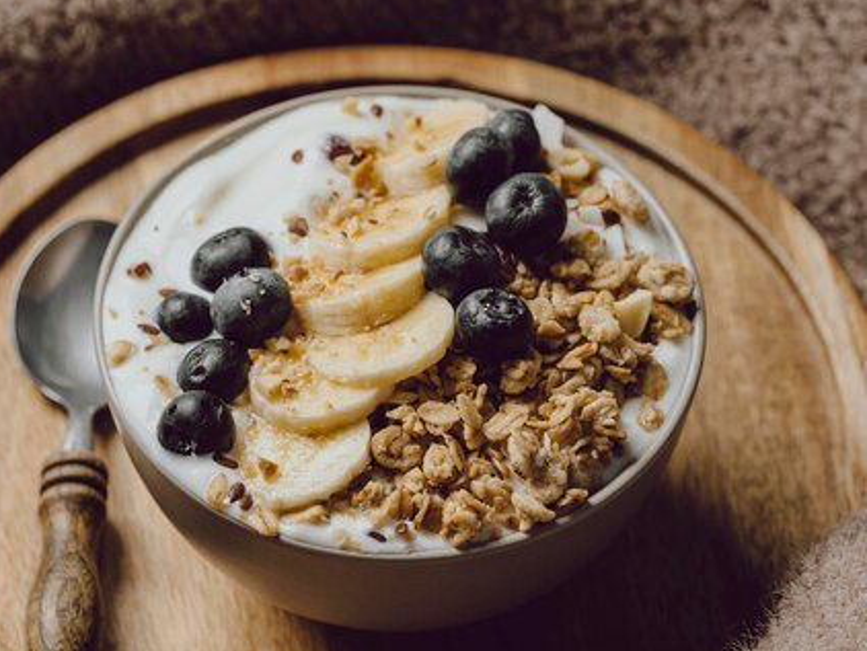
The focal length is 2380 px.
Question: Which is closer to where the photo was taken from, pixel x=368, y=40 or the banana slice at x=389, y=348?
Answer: the banana slice at x=389, y=348

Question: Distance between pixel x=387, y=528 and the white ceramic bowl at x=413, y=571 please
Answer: 1.1 centimeters

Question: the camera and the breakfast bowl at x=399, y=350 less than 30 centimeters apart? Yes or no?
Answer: no

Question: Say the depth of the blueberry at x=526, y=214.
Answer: 51.0 centimeters

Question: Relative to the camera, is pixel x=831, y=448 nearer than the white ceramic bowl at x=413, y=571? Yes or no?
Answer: no

